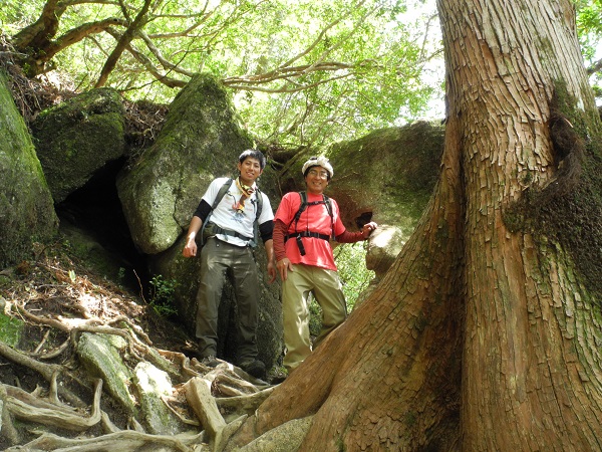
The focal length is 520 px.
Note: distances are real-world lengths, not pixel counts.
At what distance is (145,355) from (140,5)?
29.8 feet

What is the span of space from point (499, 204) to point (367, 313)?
3.87 feet

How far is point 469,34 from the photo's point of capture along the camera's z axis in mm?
3570

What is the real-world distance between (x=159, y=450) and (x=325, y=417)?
1.38m

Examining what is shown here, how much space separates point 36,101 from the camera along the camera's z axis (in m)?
7.66

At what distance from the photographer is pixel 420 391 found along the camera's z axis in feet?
11.1

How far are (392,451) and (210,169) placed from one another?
541 centimetres

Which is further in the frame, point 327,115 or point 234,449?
point 327,115

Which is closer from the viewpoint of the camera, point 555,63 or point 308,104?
point 555,63

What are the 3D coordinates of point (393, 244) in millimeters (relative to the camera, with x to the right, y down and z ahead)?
(1147, 229, 6480)

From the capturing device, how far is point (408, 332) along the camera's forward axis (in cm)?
344

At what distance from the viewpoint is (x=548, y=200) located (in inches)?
118

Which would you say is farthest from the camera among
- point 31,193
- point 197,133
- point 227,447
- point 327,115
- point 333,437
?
point 327,115

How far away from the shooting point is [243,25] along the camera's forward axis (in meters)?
11.2

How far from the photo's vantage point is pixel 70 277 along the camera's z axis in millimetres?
6059

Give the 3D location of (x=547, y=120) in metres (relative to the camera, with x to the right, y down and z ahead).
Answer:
(1.53, -0.66, 3.25)

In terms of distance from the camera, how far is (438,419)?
3395 mm

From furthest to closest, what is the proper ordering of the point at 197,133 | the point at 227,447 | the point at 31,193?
the point at 197,133, the point at 31,193, the point at 227,447

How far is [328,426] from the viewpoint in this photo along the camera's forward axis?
11.1 ft

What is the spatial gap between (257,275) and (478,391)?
4237mm

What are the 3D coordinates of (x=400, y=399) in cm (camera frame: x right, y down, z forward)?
(64, 112, 338)

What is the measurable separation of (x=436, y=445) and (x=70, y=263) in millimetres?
4968

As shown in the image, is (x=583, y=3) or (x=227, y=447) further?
(x=583, y=3)
